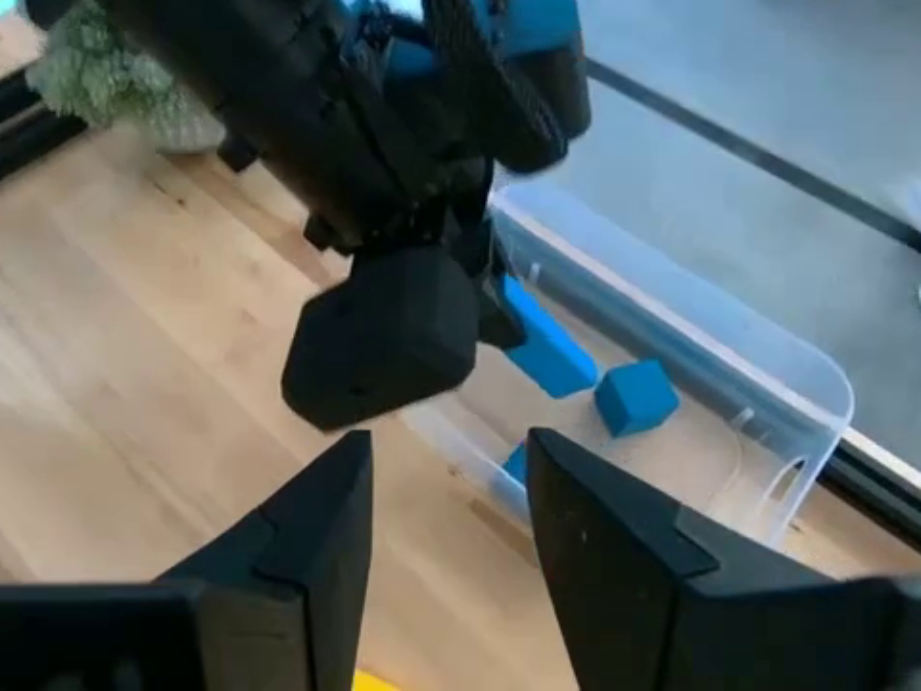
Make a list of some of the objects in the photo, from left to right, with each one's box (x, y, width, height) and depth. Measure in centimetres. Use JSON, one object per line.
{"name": "green potted plant", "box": [27, 0, 197, 154], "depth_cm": 36.6}
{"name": "clear plastic container", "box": [405, 180, 449, 363], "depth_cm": 35.4}
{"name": "blue cube", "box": [595, 361, 84, 77], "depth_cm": 32.8}

